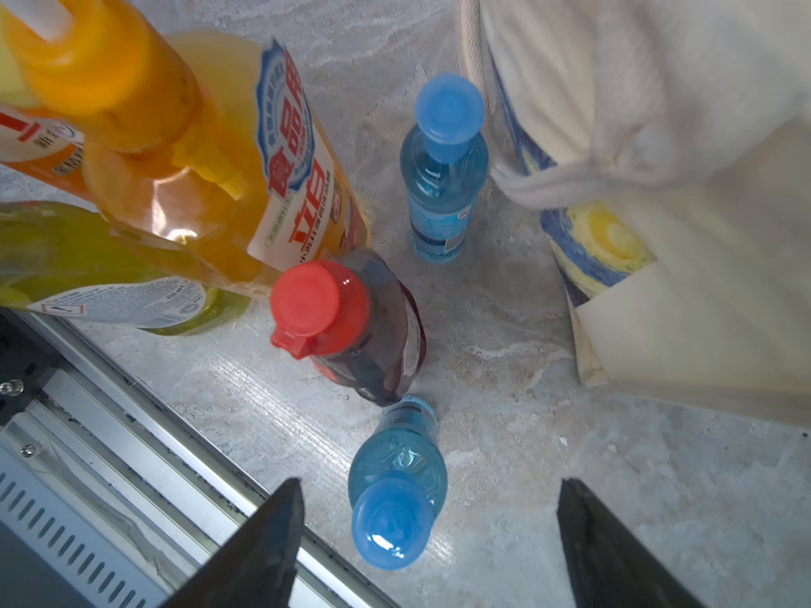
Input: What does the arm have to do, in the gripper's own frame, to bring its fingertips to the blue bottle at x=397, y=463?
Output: Left: 0.8 in, then down: 1.7 in, then forward: 1.8 in.
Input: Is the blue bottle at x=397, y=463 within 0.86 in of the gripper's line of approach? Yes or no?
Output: No.
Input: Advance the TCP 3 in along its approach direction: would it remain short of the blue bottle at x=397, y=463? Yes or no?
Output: No.
